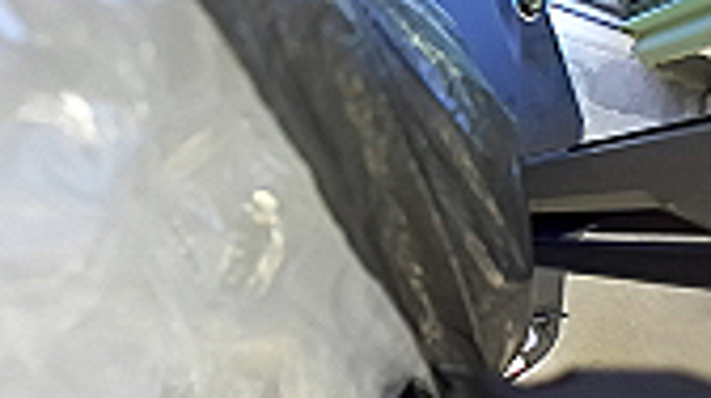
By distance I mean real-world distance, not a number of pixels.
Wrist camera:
(1) How far apart, point to point, are the point at 535,74 and the point at 548,319? Tell me briefly.
Solution: Roughly 35.5 centimeters in a straight line.
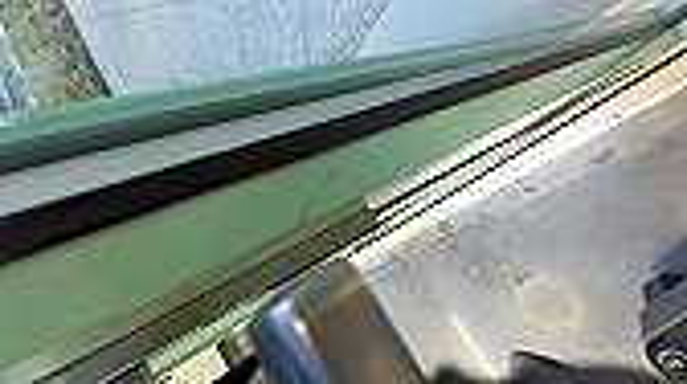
(2) How far apart, point to point, are the point at 18,255 and the point at 472,255? Tell me briefly.
Solution: Roughly 129.8 centimeters in a straight line.
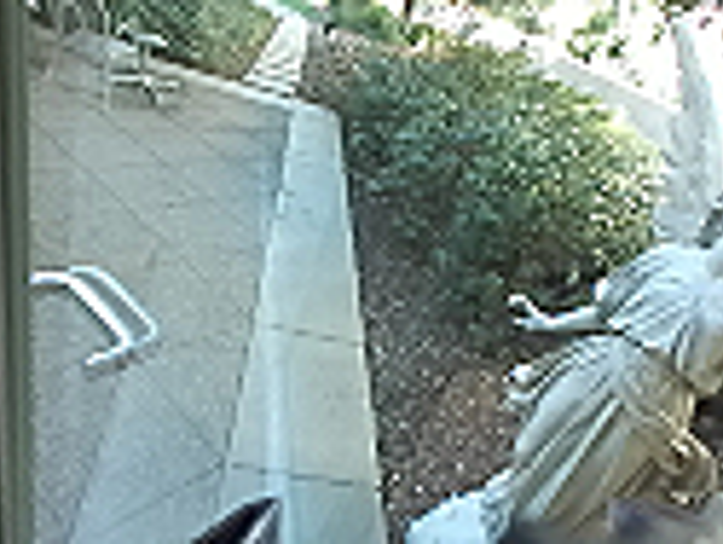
(3) How far apart, point to point, are the point at 546,460 and the point at 644,425? Tell me briefly.
Solution: Roughly 23.7 centimeters in a straight line.
